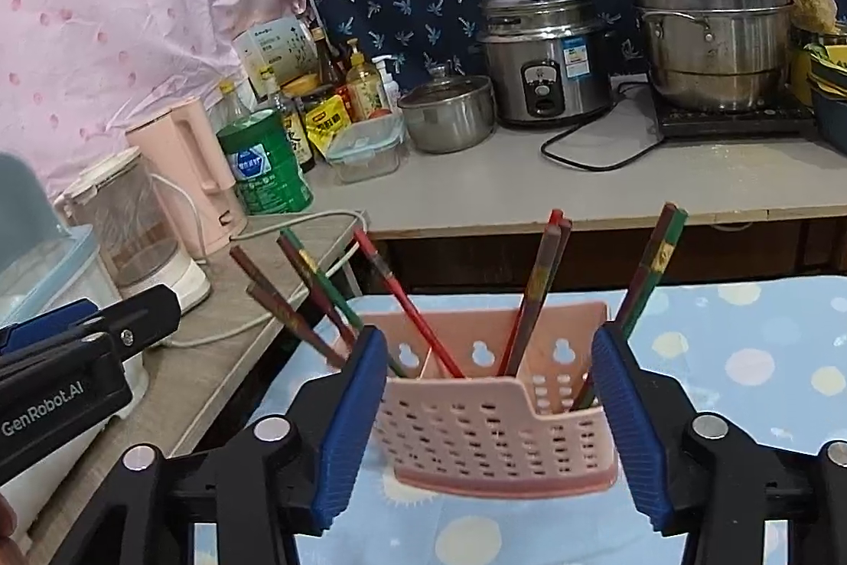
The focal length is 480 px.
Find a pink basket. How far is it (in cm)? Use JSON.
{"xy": [476, 435], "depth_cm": 28.8}
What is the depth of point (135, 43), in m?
0.623
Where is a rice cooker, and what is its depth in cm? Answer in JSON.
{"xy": [544, 37], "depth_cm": 78.9}
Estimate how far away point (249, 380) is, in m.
0.482
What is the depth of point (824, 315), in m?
0.391
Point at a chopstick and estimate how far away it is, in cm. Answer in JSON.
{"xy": [361, 238], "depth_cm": 31.6}
